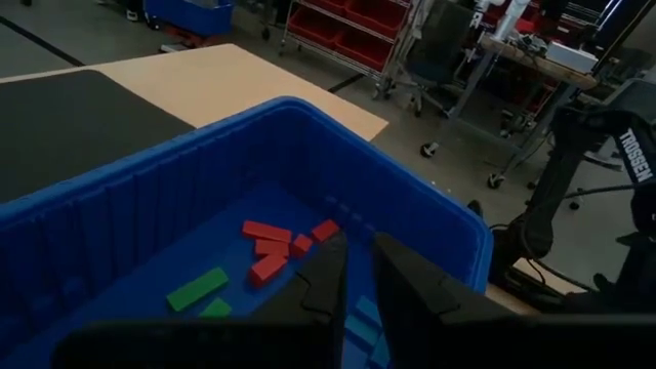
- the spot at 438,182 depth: 2.53 meters
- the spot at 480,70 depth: 2.38 meters
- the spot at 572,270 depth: 2.22 meters
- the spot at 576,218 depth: 2.78 meters
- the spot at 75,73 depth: 0.79 meters
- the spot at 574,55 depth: 2.10 meters
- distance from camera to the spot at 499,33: 2.21 meters
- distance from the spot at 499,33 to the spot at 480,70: 0.26 meters
